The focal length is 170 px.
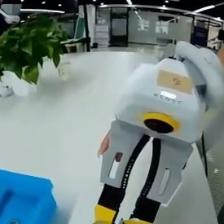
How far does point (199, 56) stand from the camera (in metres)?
0.119

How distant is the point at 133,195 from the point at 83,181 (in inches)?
3.56

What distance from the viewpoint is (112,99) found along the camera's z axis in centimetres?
59.1

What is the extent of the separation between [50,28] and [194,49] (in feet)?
2.130

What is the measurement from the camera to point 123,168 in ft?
0.522

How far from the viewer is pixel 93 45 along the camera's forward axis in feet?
21.425

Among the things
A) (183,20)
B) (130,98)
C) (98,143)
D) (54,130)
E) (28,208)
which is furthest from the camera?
(183,20)

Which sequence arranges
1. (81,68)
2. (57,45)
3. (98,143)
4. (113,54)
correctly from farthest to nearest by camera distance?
(113,54) > (81,68) > (57,45) > (98,143)

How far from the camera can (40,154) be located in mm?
344

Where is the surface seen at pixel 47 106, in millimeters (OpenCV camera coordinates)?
(-219, -25, 563)

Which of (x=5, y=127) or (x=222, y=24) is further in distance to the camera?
(x=222, y=24)

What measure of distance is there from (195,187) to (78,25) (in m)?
1.829

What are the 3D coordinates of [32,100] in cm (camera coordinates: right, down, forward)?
(-30.8, -5.4, 62.0)

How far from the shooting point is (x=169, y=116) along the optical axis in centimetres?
11.0

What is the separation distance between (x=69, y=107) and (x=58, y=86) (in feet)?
0.849

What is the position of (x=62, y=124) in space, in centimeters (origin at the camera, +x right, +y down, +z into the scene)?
(-13.4, 3.0, 45.2)

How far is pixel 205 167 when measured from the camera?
0.307 meters

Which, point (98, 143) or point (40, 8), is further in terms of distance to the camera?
point (40, 8)

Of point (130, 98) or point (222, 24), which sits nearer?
point (130, 98)

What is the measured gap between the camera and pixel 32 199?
236mm

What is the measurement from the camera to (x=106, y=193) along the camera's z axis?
15.2 centimetres

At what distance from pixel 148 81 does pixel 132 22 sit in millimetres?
6980

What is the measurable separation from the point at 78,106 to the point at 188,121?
469 mm
